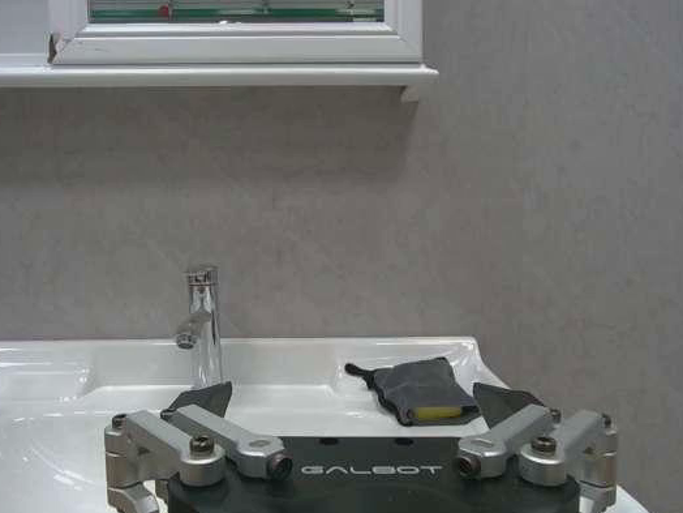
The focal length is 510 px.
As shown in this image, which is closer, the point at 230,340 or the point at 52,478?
the point at 52,478

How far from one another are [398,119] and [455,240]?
0.681 feet

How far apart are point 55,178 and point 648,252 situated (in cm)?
93.9

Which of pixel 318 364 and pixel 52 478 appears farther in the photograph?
pixel 318 364

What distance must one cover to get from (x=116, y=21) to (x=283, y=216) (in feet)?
1.131

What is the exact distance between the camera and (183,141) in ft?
2.545

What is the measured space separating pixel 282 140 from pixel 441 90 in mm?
255

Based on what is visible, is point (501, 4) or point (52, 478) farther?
point (501, 4)

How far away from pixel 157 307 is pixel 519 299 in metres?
0.574

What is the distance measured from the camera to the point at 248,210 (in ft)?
2.583

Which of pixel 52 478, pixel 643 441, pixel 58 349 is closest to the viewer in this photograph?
pixel 52 478

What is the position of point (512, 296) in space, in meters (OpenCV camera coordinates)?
(0.273, 0.065, 0.816)

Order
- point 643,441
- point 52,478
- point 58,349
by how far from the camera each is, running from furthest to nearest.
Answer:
1. point 643,441
2. point 58,349
3. point 52,478

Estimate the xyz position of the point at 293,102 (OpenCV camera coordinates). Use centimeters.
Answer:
(-7.3, -23.4, 78.0)

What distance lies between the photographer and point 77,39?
0.649 m

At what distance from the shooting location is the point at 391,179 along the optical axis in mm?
795

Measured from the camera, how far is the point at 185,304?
0.792 m

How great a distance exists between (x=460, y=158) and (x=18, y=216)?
0.689m

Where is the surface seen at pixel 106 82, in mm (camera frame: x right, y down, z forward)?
(-309, -228, 664)

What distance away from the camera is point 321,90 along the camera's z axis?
2.559 ft

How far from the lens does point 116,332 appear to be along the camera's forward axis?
78.9 cm

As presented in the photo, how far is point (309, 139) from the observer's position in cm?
78.5

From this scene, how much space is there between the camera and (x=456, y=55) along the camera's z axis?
0.787 metres
